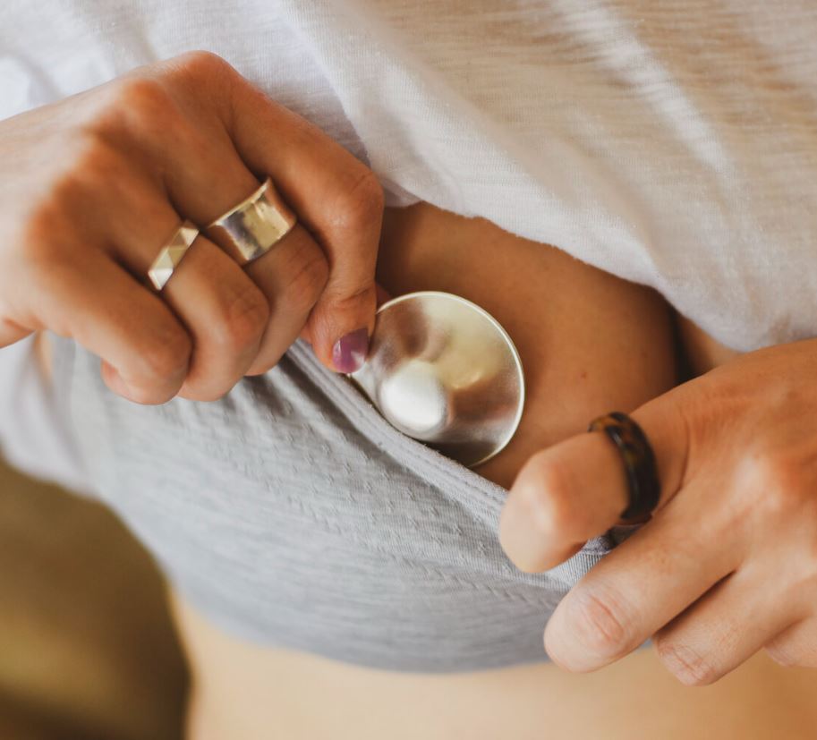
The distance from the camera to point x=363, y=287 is 26.5 cm.
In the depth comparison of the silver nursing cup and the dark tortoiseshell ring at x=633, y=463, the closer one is the dark tortoiseshell ring.
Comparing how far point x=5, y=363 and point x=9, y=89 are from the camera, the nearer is point x=9, y=89.
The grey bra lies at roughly 29.0 cm from the camera.
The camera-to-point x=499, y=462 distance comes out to 28.1 cm.
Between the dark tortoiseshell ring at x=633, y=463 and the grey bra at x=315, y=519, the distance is 9.4 cm.
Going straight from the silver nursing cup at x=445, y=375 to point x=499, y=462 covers 2.7 cm.
